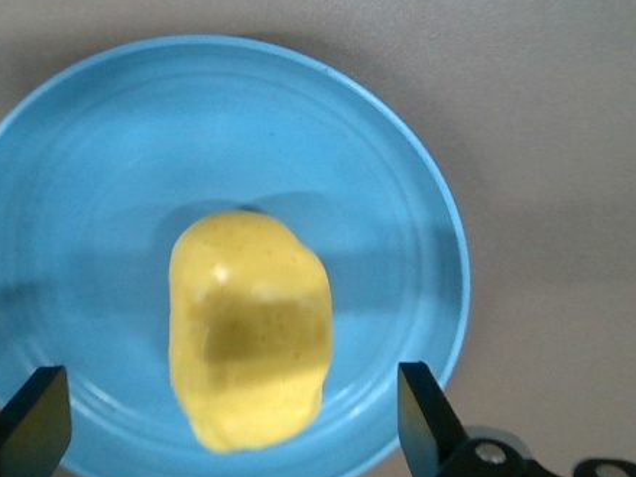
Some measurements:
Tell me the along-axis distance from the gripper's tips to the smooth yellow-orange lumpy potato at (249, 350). 2.6 cm.
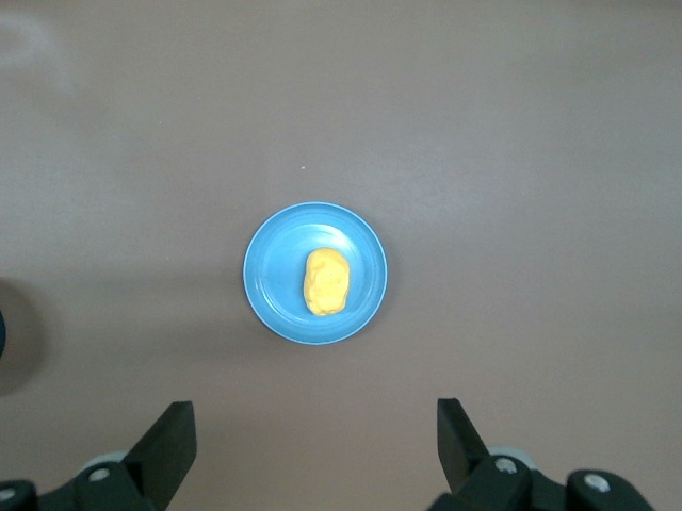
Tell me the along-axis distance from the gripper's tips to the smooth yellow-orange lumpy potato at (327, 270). 38.3 cm.
